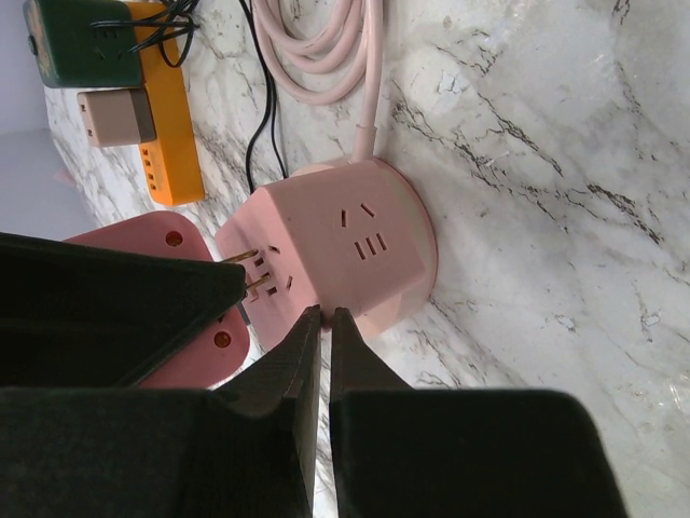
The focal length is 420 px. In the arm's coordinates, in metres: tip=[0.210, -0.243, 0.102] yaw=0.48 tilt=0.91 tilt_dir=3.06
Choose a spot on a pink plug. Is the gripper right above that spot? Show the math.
Pink plug: pixel (341, 234)
Spot straight below the gripper: (374, 295)
Error right in the image: about -0.014 m
Error up in the image: about 0.022 m
Image right, in the arm's axes = (cos(yaw), sin(yaw)) = (cos(0.48), sin(0.48)) = (0.887, 0.462)
Image up, in the arm's axes = (-sin(yaw), cos(yaw)) = (-0.462, 0.887)
Move = error right * image right + error up * image up = -0.014 * (0.887, 0.462) + 0.022 * (-0.462, 0.887) = (-0.023, 0.013) m
Goal = tip + move = (0.210, -0.243) + (-0.023, 0.013) = (0.187, -0.230) m
Length of the move = sqrt((-0.023)^2 + 0.013^2) = 0.026 m
Lined up (within 0.02 m)? 0.026 >= 0.02, so no
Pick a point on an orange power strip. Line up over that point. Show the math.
Orange power strip: pixel (168, 157)
Spot straight below the gripper: (374, 295)
Error right in the image: about -0.269 m
Error up in the image: about 0.013 m
Image right, in the arm's axes = (cos(yaw), sin(yaw)) = (cos(0.48), sin(0.48)) = (0.887, 0.462)
Image up, in the arm's axes = (-sin(yaw), cos(yaw)) = (-0.462, 0.887)
Move = error right * image right + error up * image up = -0.269 * (0.887, 0.462) + 0.013 * (-0.462, 0.887) = (-0.245, -0.113) m
Goal = tip + move = (0.210, -0.243) + (-0.245, -0.113) = (-0.035, -0.356) m
Length of the move = sqrt((-0.245)^2 + (-0.113)^2) = 0.270 m
Lined up before the move (within 0.02 m)? 0.270 >= 0.02, so no
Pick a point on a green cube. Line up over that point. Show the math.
Green cube: pixel (78, 56)
Spot straight below the gripper: (374, 295)
Error right in the image: about -0.264 m
Error up in the image: about 0.088 m
Image right, in the arm's axes = (cos(yaw), sin(yaw)) = (cos(0.48), sin(0.48)) = (0.887, 0.462)
Image up, in the arm's axes = (-sin(yaw), cos(yaw)) = (-0.462, 0.887)
Move = error right * image right + error up * image up = -0.264 * (0.887, 0.462) + 0.088 * (-0.462, 0.887) = (-0.275, -0.044) m
Goal = tip + move = (0.210, -0.243) + (-0.275, -0.044) = (-0.065, -0.287) m
Length of the move = sqrt((-0.275)^2 + (-0.044)^2) = 0.278 m
Lined up before the move (within 0.02 m)? 0.278 >= 0.02, so no
